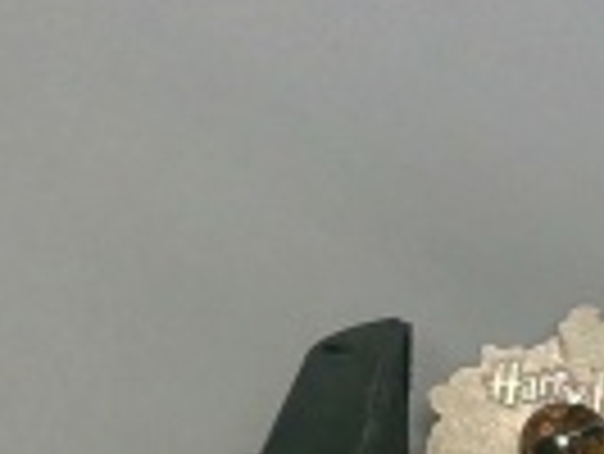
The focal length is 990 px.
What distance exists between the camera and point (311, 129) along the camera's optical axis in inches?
5.53

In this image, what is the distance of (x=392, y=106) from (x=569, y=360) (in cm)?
5.7

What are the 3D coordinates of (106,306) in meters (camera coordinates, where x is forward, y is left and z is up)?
(0.129, 0.024, -0.010)

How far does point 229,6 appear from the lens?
0.515 ft

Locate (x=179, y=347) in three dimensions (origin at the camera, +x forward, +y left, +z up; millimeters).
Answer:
(124, 14, -15)

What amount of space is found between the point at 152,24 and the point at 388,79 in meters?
0.038

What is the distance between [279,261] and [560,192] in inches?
1.47

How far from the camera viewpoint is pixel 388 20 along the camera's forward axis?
0.150m

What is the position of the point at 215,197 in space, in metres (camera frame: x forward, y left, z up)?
(0.136, 0.011, 0.004)

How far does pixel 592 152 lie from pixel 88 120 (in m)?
0.070

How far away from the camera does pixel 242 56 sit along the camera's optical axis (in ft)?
0.494

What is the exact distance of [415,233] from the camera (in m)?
0.127

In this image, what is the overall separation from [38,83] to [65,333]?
0.043 metres

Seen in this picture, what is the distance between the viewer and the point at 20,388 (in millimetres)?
125

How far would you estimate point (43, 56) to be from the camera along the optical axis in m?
0.157

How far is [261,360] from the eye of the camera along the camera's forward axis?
0.120m

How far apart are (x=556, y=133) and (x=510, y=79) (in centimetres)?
1.2

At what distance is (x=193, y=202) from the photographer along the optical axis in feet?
0.448
